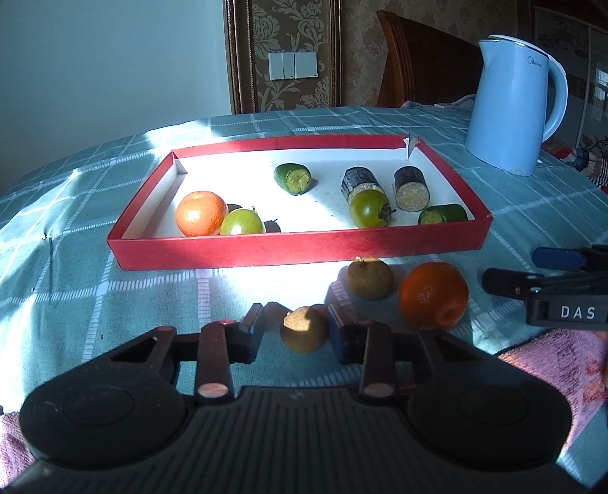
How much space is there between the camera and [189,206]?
8.29 inches

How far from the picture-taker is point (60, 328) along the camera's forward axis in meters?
0.152

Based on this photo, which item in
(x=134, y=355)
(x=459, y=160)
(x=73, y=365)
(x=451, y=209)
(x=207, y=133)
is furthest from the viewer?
(x=207, y=133)

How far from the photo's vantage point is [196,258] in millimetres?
194

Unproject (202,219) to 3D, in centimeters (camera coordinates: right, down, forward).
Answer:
(-7.2, -1.6, 20.9)

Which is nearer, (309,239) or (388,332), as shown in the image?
(388,332)

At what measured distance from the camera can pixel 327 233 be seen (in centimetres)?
18.3

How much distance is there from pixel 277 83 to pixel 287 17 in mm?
229

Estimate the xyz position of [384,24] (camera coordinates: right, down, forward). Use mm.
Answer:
(347, -852, 836)

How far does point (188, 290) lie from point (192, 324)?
0.032 meters

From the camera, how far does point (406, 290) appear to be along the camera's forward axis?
148 millimetres

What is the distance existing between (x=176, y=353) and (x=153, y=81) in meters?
0.833

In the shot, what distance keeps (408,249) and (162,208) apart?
0.780ft

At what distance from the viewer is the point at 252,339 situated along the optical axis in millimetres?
103

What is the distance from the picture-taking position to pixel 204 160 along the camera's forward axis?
332mm

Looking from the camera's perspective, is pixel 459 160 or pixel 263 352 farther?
pixel 459 160

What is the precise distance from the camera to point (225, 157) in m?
0.332

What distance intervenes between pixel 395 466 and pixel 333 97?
3.383 ft

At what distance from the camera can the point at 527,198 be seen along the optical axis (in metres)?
0.292

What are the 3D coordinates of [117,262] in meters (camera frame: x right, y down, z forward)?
(-0.144, 0.018, 0.196)

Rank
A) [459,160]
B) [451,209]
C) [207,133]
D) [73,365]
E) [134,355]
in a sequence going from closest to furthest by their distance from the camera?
[134,355], [73,365], [451,209], [459,160], [207,133]

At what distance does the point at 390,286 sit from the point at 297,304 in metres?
0.060
